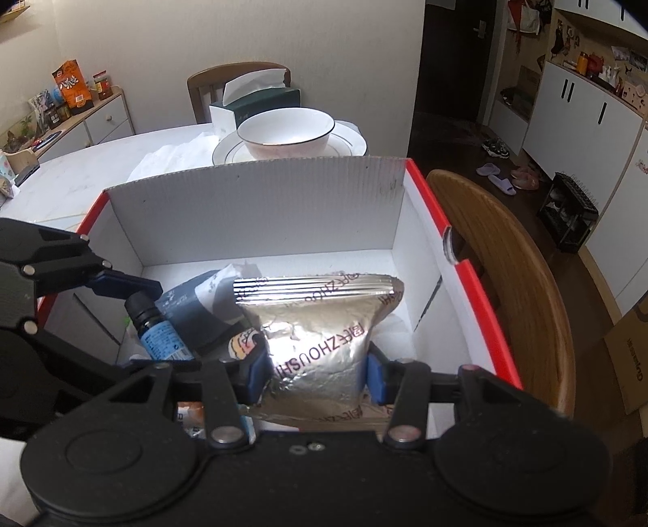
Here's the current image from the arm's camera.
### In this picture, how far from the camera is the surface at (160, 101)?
roughly 42.0 inches

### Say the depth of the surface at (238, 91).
roughly 17.0 inches

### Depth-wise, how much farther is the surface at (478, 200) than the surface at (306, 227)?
roughly 2.4 inches

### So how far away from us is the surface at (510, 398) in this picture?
roughly 2.7 inches

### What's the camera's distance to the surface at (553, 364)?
roughly 7.8 inches

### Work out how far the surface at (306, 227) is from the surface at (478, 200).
roughly 9.2 inches

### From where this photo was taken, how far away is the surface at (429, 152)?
roughly 78.9 inches

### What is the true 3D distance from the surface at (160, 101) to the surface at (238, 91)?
roughly 38.6 inches

